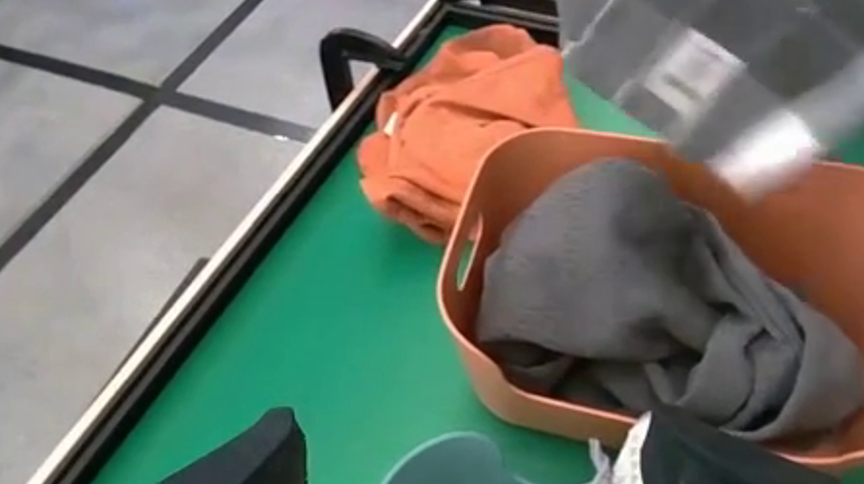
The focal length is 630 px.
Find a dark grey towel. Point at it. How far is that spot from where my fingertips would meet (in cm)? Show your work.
Where the fingertips would meet: at (473, 441), depth ~ 11.0 cm
Dark grey towel: at (634, 316), depth ~ 37.7 cm
Ahead = object depth - fingertip depth = 37.7 - 11.0 = 26.7 cm
Right of the fingertips ~ 12.2 cm
Down from the fingertips ~ -2.8 cm
Total distance = sqrt(ahead**2 + right**2 + down**2) = sqrt(26.7**2 + 12.2**2 + (-2.8)**2) = 29.5 cm
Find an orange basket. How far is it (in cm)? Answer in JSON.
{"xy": [849, 237], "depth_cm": 39.7}
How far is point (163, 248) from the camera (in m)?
1.773
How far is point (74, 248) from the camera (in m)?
1.809
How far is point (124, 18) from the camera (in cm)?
249.1
